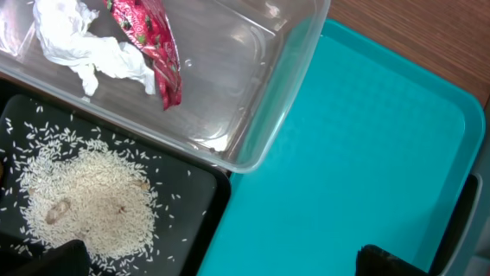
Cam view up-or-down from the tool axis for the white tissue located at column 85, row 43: up
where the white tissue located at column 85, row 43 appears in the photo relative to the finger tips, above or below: above
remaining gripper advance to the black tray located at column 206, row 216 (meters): 0.20
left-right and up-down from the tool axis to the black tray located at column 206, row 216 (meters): 0.02 left, 0.14 down
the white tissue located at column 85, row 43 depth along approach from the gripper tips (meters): 0.22
